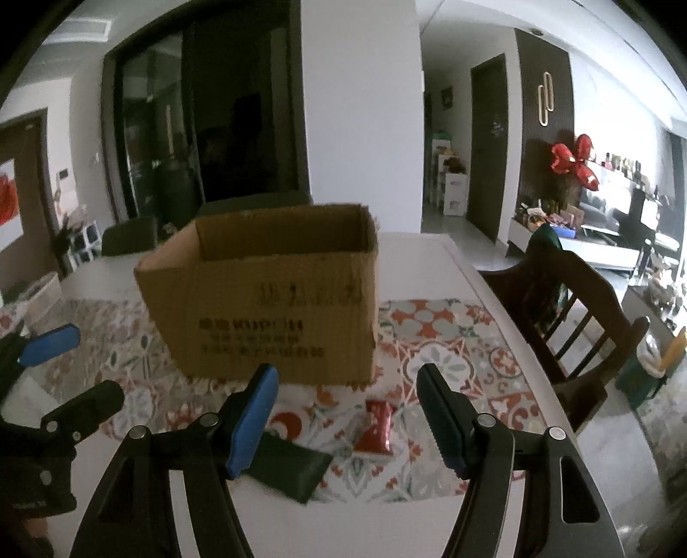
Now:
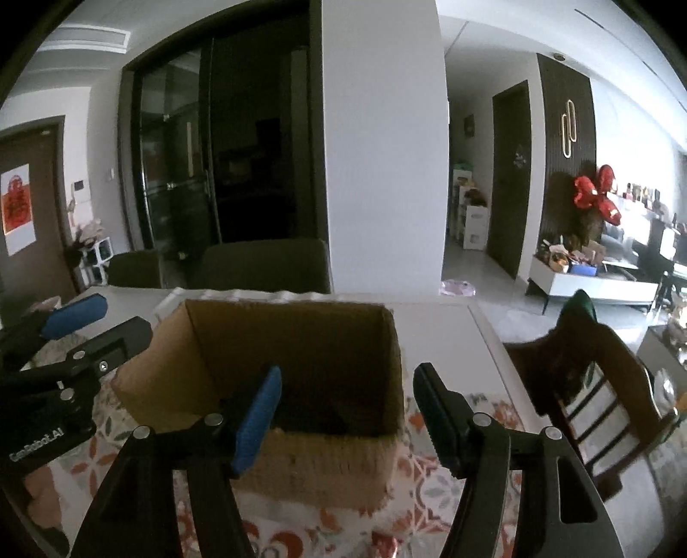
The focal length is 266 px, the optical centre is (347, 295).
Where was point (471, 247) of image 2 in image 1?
[451, 213]
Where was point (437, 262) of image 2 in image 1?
[416, 221]
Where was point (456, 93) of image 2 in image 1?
[433, 65]
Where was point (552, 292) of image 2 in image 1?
hidden
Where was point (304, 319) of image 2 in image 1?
[296, 220]
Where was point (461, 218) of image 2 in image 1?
[440, 186]
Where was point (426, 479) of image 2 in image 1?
[410, 359]
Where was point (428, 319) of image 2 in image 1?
[404, 249]
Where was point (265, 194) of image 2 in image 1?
[248, 166]
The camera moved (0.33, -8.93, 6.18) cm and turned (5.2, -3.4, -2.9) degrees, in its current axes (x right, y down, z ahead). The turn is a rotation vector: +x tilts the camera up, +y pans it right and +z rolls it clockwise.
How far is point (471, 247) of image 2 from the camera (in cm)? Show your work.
In image 1: (451, 213)
Lens distortion: too large to triangulate
Estimated depth: about 318.1 cm
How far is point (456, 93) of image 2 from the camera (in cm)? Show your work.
In image 1: (433, 65)
Lens distortion: too large to triangulate
Estimated depth: about 275.9 cm
